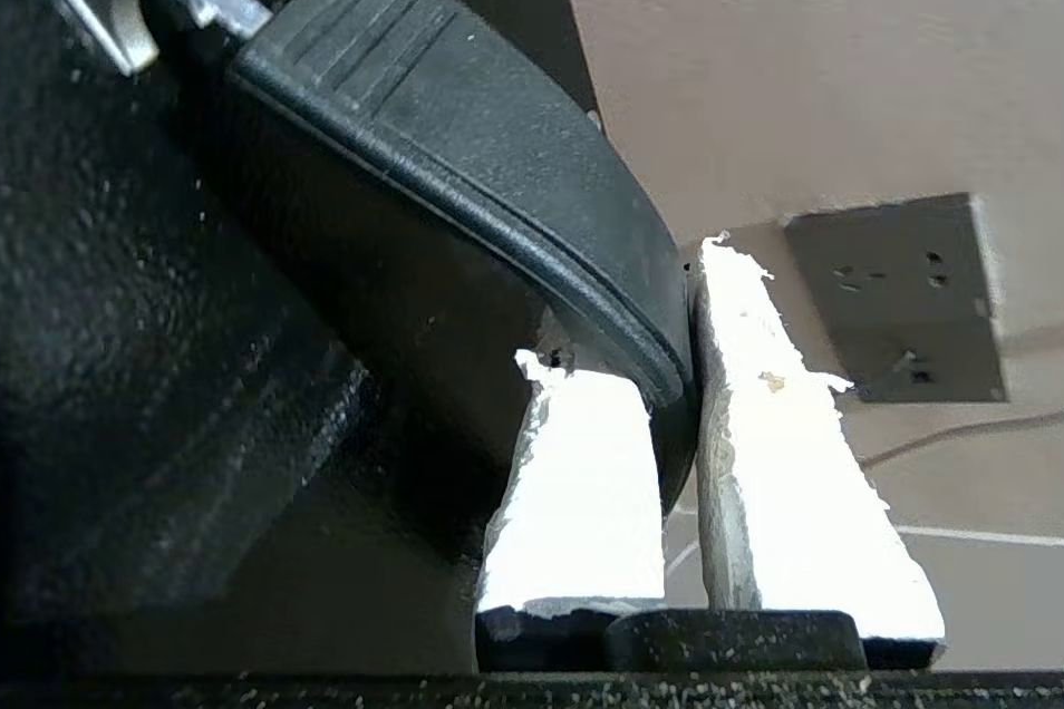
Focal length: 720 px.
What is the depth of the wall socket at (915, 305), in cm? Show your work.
Physical size ≈ 9.1 cm
Opposite edges: (823, 321), (987, 294)
Size in the image = √((987 − 823)² + (321 − 294)²) = 166 px
Distance = focal length × physical size / size in the image = 720 × 9.1 / 166 = 39.5 cm
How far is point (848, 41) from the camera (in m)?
0.293
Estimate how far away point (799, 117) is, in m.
0.330
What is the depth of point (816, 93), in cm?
31.6
